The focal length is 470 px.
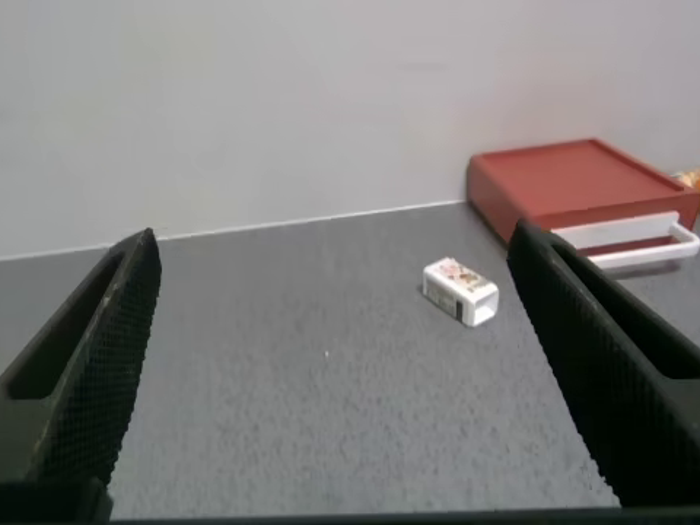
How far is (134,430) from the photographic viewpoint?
43.9 centimetres

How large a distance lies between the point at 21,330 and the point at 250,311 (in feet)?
1.042

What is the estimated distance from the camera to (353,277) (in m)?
0.634

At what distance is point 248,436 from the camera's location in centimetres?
42.6

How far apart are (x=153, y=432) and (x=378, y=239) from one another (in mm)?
414

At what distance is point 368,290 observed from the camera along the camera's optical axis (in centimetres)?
60.8

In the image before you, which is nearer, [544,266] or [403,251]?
[544,266]

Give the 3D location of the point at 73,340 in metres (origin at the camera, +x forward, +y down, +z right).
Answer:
(0.080, 0.014, -0.050)

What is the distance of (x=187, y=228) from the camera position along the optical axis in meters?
0.776

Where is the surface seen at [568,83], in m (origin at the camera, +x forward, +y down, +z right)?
(0.716, -0.260, 0.314)

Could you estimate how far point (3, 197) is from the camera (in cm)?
71.8

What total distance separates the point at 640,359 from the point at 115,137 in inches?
29.95

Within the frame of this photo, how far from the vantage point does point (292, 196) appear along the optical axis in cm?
76.4

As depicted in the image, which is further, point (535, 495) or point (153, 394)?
point (153, 394)

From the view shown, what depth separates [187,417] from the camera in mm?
448

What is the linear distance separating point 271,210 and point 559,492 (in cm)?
55.7

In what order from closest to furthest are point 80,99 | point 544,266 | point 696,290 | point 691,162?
1. point 544,266
2. point 696,290
3. point 80,99
4. point 691,162

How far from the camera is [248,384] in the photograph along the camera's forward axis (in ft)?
1.582

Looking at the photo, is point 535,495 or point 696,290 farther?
point 696,290

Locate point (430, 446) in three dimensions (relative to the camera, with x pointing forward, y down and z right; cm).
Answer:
(40.9, 15.6, 6.8)

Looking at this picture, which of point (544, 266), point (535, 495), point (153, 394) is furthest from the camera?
point (153, 394)

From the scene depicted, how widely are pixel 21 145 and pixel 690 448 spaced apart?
2.802ft

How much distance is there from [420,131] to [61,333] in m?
0.704
